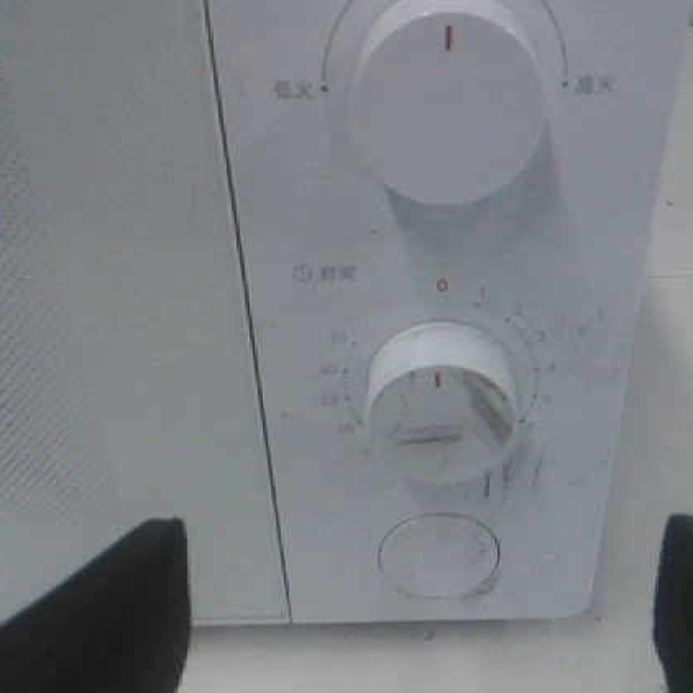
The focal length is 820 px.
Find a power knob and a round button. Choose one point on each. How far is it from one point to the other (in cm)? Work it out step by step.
Power knob: at (449, 99), depth ≈ 15.2 cm
Round button: at (435, 557), depth ≈ 24.3 cm
Gap across the image ≈ 10.6 cm
Depth gap = 24.3 − 15.2 = 9.1 cm
Straight-line distance = √(gap across the image² + depth gap²) = √(10.6² + 9.1²) = 14.0 cm
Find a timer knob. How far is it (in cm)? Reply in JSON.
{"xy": [440, 390], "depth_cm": 18.8}
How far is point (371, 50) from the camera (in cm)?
14.9
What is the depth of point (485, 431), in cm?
19.5
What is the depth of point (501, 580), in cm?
24.9
